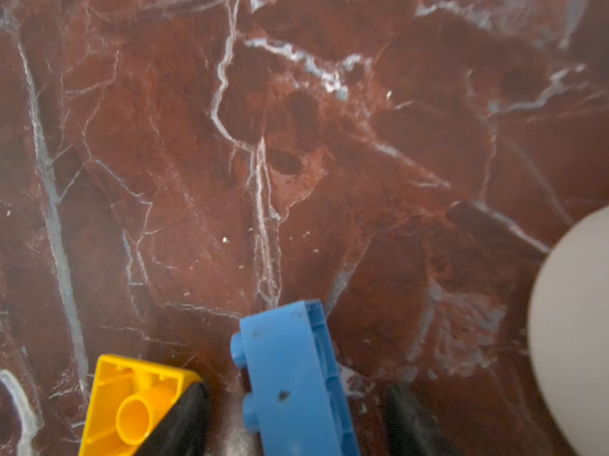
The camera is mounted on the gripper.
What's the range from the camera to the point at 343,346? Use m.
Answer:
Roughly 0.110 metres.
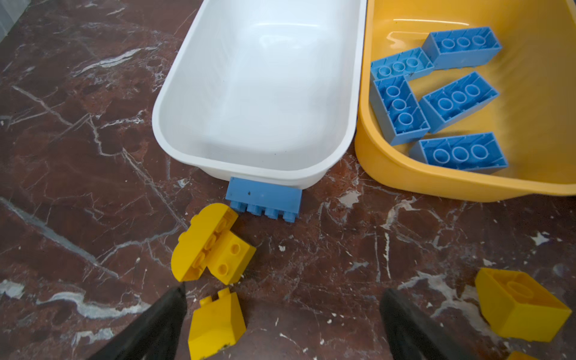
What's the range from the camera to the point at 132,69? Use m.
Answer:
Roughly 0.284 metres.
